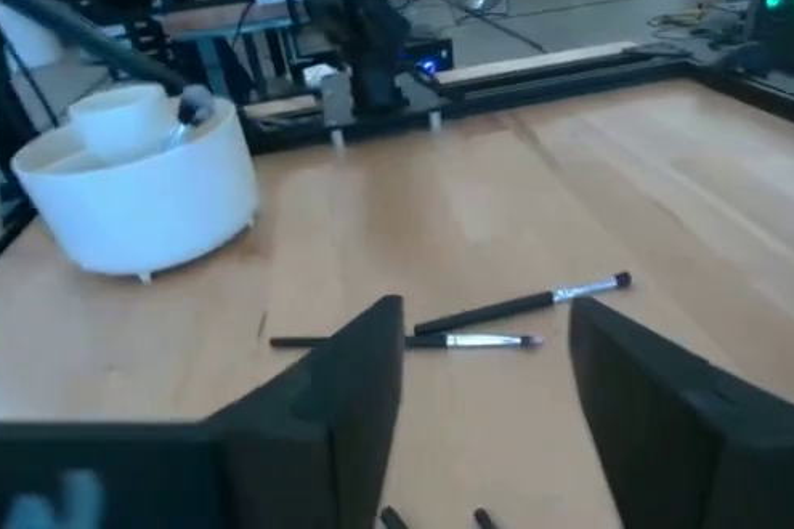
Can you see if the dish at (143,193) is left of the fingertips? Yep.
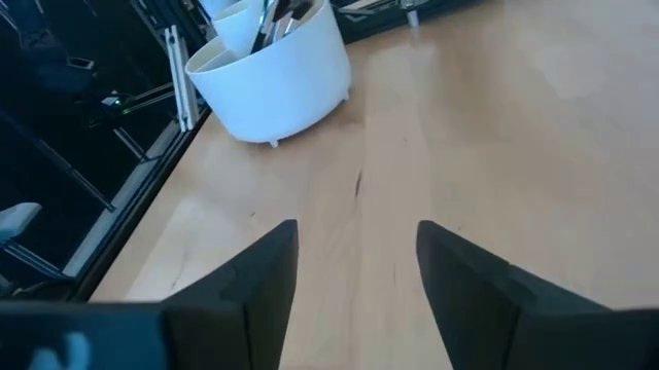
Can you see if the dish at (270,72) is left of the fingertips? Yep.
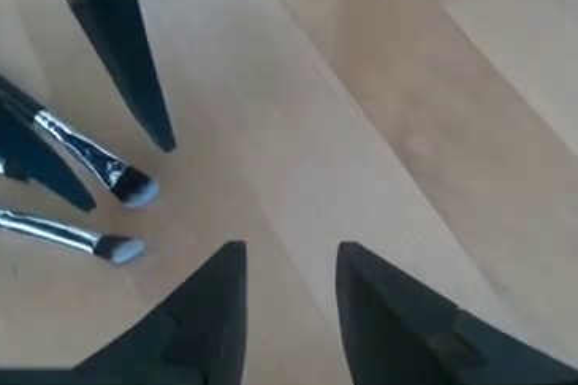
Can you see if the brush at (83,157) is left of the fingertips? Yep.
